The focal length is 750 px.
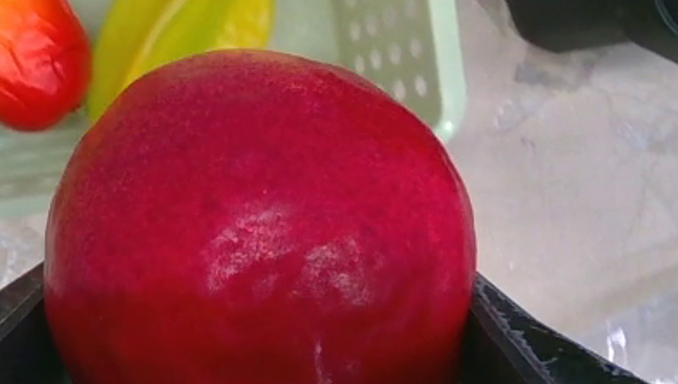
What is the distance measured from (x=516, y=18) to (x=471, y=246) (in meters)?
0.280

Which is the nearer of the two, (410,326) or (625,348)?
(410,326)

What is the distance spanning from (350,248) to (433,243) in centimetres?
1.5

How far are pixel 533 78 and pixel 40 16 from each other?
245 mm

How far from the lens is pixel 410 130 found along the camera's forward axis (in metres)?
0.118

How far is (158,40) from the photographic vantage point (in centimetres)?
25.6

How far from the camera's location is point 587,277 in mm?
402

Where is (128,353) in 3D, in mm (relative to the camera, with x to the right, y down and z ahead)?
(-28, 21, 99)

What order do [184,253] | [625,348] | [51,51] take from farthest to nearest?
[625,348], [51,51], [184,253]

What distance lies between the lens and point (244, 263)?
0.097m

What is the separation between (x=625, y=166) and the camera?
410mm

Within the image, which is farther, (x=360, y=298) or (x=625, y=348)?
(x=625, y=348)

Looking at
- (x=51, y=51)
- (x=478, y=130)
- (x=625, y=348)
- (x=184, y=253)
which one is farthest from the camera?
(x=625, y=348)

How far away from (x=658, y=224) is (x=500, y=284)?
10.5 centimetres

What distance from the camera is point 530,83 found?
1.266 ft

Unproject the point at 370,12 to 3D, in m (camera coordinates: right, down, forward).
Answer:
(0.013, -0.075, 0.308)

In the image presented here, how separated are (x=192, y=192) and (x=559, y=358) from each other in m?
0.051

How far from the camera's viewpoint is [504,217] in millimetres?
382

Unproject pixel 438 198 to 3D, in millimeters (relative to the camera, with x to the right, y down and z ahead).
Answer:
(15, 1, 114)

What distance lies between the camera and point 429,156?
11.7 cm

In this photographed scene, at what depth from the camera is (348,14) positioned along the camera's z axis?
32.6cm

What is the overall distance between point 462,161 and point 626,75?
113 mm

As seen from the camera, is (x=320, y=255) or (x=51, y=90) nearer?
(x=320, y=255)
